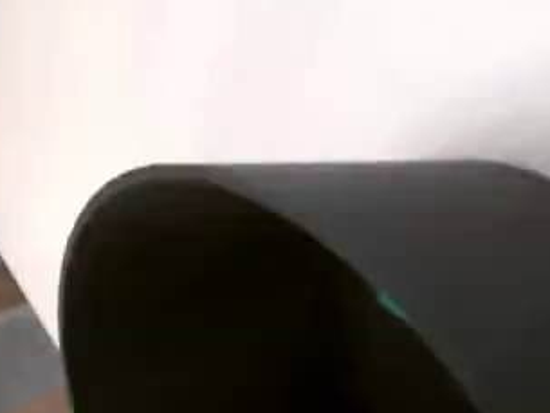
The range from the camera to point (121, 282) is 0.153 m.
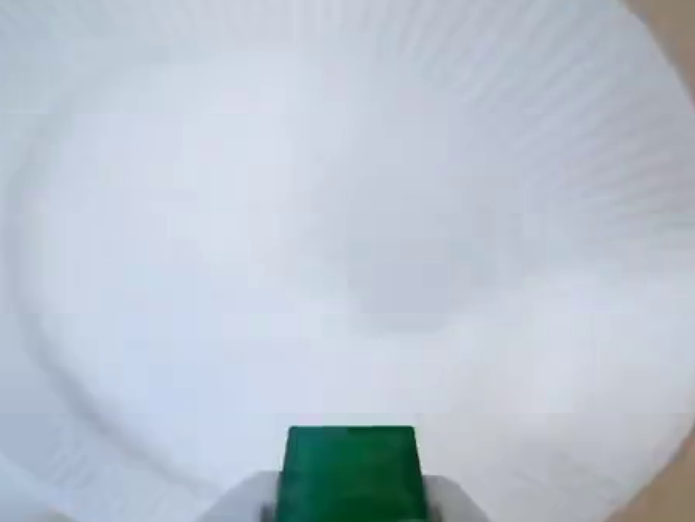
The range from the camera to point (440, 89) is 0.112 m.
